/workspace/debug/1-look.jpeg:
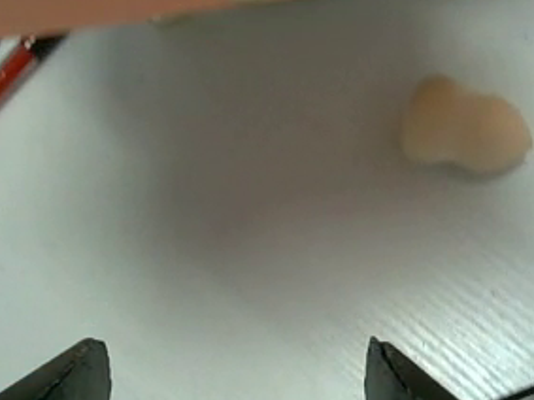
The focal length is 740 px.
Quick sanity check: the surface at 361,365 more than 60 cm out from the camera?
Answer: nope
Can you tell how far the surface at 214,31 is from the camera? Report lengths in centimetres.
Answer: ~39.3 cm
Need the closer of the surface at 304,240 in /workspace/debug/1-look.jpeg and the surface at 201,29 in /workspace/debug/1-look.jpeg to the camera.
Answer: the surface at 304,240 in /workspace/debug/1-look.jpeg
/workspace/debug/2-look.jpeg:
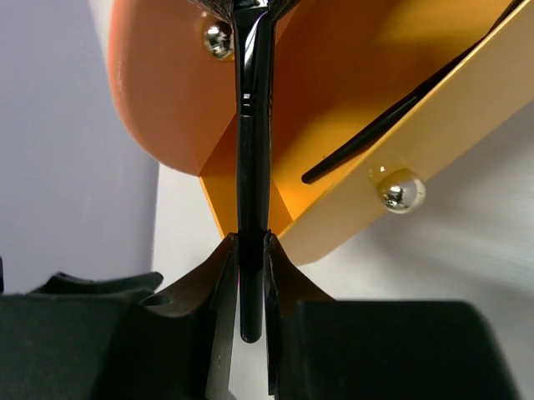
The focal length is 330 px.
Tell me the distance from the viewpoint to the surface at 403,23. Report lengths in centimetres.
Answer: ~19.6 cm
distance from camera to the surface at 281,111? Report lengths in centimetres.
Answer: ~27.9 cm
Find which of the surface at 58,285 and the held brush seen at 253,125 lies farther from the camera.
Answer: the surface at 58,285
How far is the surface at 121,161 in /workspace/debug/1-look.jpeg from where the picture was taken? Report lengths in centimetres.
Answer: ~37.6 cm
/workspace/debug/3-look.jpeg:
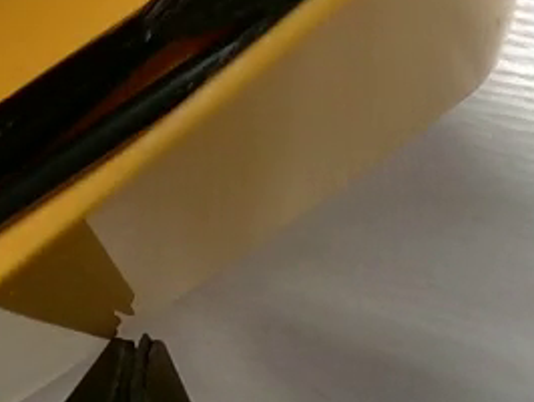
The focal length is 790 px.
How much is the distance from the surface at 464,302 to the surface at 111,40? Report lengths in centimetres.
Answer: ~13.4 cm
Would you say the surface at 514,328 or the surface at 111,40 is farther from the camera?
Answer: the surface at 514,328
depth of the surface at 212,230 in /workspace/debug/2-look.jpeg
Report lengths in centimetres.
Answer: ~55.7 cm
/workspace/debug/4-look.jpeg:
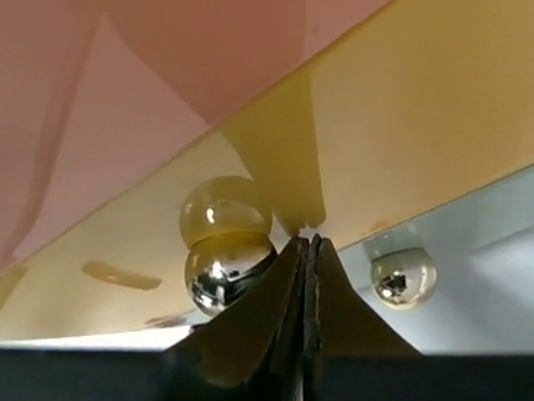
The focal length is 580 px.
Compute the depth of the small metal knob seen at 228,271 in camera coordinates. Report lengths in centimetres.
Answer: ~13.5 cm
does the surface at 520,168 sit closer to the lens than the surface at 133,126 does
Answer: nope
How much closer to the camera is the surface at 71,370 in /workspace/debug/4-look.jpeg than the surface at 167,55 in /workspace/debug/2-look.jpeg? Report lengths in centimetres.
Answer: 12.4 cm
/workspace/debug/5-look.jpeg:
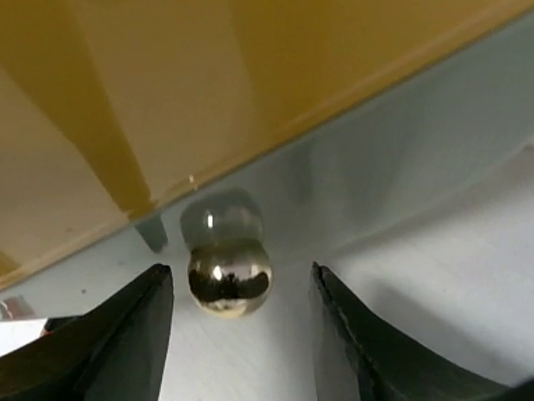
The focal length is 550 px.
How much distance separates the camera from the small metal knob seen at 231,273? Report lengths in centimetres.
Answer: ~13.0 cm
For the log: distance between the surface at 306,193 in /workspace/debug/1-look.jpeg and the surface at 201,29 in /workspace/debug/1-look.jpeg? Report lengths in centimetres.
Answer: ~10.9 cm
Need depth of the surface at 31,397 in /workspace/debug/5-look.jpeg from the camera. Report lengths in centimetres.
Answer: ~6.1 cm
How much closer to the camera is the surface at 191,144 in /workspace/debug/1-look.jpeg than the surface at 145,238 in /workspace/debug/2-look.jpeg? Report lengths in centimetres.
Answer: 40.4 cm
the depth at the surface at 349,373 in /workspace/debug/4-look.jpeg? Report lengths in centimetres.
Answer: ~3.3 cm
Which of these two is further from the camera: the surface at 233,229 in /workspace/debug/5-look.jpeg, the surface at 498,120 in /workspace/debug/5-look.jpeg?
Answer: the surface at 233,229 in /workspace/debug/5-look.jpeg
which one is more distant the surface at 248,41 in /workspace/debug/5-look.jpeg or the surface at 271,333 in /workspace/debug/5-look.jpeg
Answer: the surface at 271,333 in /workspace/debug/5-look.jpeg
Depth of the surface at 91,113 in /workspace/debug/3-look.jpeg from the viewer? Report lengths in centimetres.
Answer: ~13.5 cm
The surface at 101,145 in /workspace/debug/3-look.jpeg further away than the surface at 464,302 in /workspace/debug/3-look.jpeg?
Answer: nope
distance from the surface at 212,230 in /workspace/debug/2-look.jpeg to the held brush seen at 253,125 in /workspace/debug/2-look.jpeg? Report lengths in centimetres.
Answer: ~45.6 cm
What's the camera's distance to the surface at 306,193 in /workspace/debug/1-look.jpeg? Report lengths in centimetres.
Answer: ~35.1 cm
